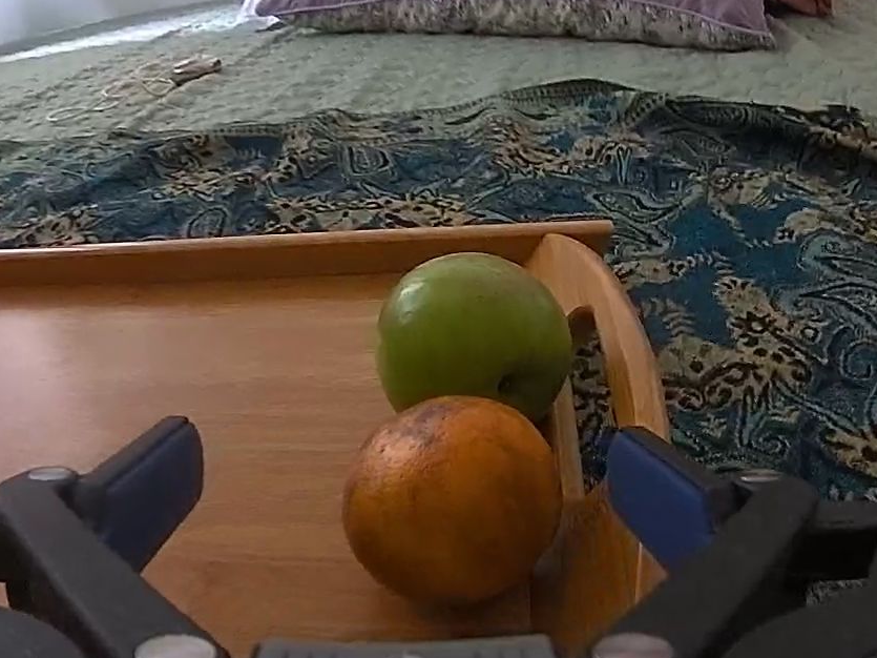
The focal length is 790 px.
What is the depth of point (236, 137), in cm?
54.9
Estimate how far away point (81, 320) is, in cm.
32.8
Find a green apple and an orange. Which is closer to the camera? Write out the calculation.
Green apple: at (471, 329), depth ≈ 21.0 cm
Orange: at (450, 497), depth ≈ 15.8 cm
Depths: 15.8 < 21.0
Closer: orange
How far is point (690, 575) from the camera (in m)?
0.068
